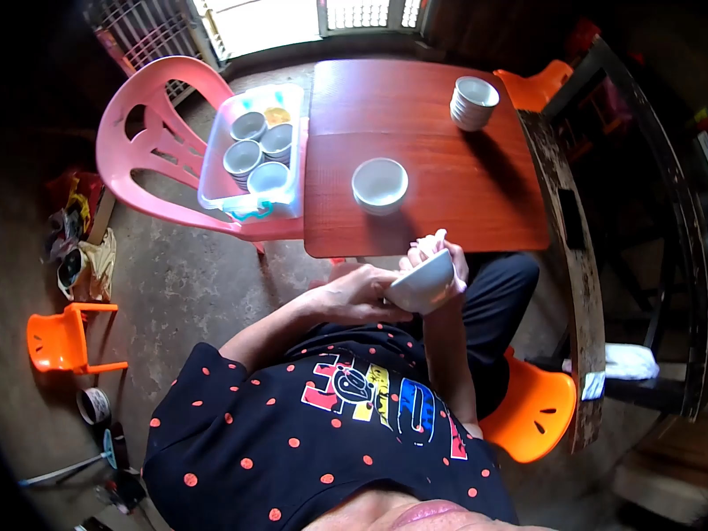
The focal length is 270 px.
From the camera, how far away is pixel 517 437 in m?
0.563

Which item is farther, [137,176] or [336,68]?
[137,176]

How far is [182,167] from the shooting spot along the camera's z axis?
1.840 feet

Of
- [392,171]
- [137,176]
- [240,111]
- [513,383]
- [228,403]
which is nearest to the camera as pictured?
[228,403]

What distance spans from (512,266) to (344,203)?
1.261 ft

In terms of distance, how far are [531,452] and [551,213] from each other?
2.219ft

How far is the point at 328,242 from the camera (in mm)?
551

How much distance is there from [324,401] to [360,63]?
2.711 feet

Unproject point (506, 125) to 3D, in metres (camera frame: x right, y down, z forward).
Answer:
(0.415, -0.390, 0.593)

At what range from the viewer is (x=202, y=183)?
0.521 meters

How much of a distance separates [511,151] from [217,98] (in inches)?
31.01

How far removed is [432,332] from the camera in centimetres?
36.7

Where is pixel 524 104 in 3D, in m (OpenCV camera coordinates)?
(0.816, -0.792, 0.959)

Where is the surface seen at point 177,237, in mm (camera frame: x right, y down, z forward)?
(-892, -137, 1153)

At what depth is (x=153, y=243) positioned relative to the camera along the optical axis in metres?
1.128

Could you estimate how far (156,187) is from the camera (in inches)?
48.07

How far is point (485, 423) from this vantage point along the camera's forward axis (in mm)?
689

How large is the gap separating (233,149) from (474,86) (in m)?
0.589

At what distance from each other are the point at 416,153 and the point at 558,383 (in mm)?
762

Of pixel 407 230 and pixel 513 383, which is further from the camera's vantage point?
pixel 513 383

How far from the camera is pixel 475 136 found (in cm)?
58.8

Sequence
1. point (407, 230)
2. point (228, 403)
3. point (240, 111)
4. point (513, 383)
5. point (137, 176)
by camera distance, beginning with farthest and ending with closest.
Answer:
point (137, 176) → point (513, 383) → point (240, 111) → point (407, 230) → point (228, 403)

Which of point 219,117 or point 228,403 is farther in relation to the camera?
point 219,117
